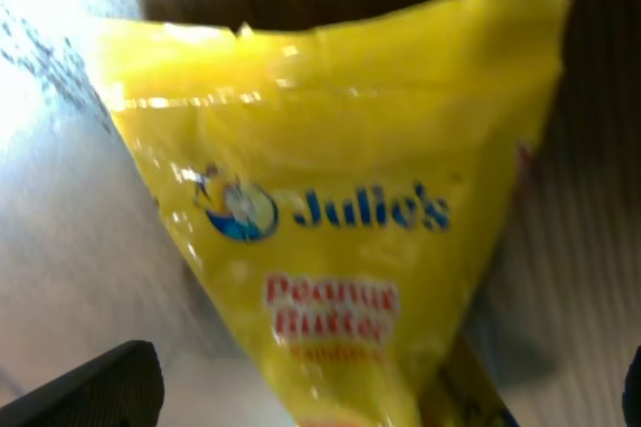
Which direction along the image's vertical axis must the gripper shift to point at the yellow packet @ <331, 142>?

up

sideways offset the yellow packet @ <331, 142> vs gripper

0.7 cm left

